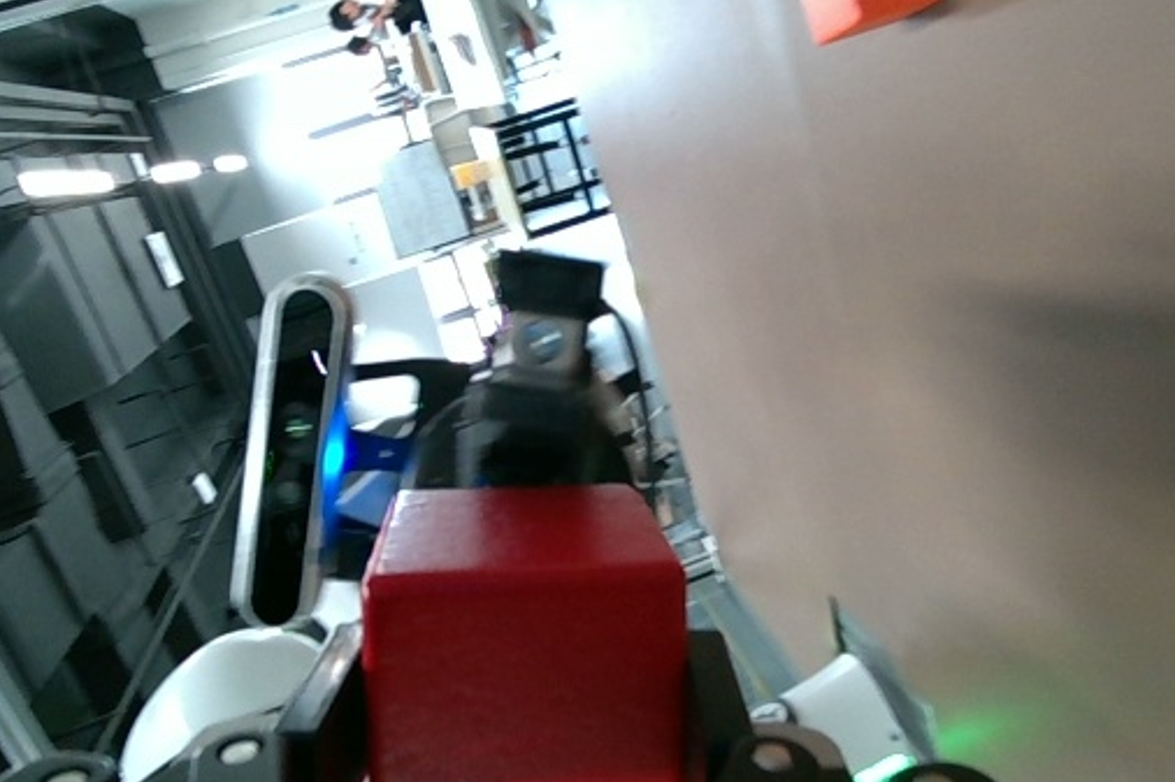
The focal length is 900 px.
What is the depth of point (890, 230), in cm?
56.3
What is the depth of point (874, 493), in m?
0.74
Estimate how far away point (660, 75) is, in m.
0.91
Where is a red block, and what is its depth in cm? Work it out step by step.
Pixel: (525, 613)
Endpoints: (369, 685), (684, 674)
Apparent span = sqrt((684 - 369)^2 + (685 - 674)^2) = 315 px
Real span: about 4.8 cm
Depth = focal length * real span / apparent span = 900 * 4.8 / 315 = 13.7 cm
